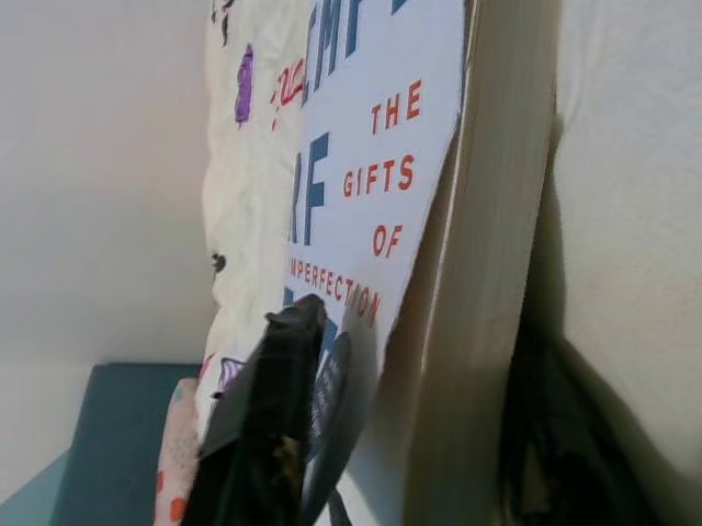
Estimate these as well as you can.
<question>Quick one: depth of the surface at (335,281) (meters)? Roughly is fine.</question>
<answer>0.13</answer>
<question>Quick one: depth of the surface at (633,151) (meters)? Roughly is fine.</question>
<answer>0.07</answer>
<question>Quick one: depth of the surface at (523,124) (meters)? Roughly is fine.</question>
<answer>0.08</answer>
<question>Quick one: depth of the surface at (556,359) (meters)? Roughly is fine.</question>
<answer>0.08</answer>
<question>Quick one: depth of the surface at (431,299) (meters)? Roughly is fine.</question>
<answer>0.08</answer>
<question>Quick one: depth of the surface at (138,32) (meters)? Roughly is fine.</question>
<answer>0.84</answer>
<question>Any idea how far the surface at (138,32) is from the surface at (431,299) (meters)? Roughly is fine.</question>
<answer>0.97</answer>
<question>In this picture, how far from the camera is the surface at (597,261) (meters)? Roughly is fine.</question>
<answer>0.08</answer>
